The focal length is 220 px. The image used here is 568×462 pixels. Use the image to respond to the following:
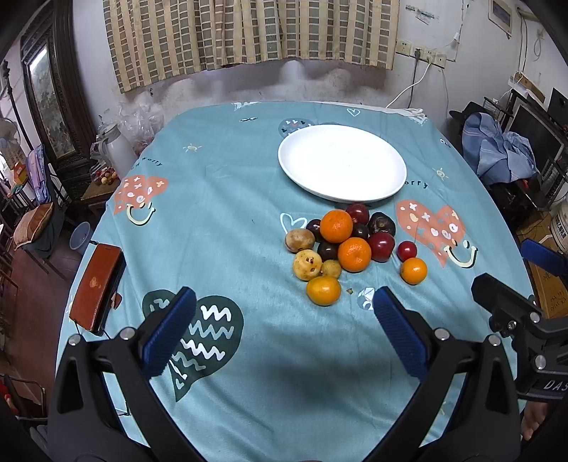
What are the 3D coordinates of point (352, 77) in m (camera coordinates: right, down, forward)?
(0.359, -0.776, 0.910)

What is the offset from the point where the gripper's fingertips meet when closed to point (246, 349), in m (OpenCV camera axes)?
(-0.042, 0.109, 0.091)

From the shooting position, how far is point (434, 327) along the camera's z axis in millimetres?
217

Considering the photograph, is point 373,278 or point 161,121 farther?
point 161,121

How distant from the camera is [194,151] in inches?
18.31

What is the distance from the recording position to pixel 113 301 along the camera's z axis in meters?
0.25

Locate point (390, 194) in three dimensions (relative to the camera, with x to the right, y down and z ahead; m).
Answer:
(0.174, -0.051, 0.325)

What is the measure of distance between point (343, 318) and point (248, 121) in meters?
0.53

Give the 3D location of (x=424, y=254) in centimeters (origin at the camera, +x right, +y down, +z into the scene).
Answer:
(21.9, 4.5, 28.8)

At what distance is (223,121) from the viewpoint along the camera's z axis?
56.0 cm

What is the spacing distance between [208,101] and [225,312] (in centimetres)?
116.3

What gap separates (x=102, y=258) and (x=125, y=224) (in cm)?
8.0

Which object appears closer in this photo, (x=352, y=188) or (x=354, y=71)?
(x=352, y=188)

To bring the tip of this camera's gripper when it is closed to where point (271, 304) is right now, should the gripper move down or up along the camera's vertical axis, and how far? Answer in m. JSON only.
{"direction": "down", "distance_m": 0.062}

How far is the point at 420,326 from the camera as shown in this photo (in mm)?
69

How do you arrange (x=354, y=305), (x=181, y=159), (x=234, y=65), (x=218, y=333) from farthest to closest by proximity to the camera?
1. (x=234, y=65)
2. (x=181, y=159)
3. (x=354, y=305)
4. (x=218, y=333)

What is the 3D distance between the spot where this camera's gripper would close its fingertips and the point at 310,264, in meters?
0.14

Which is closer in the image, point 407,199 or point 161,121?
point 407,199

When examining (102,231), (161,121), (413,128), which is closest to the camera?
(102,231)

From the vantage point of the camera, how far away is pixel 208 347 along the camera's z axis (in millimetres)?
222

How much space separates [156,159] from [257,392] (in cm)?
52.3

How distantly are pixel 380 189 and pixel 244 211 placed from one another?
24.8 centimetres

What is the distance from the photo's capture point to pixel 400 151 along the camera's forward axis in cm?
44.6

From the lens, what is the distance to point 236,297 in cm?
26.6

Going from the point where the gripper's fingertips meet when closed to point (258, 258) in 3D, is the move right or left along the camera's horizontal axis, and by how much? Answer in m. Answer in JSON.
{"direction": "left", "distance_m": 0.034}

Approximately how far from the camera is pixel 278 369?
0.21 meters

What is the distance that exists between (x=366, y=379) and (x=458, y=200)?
1.263ft
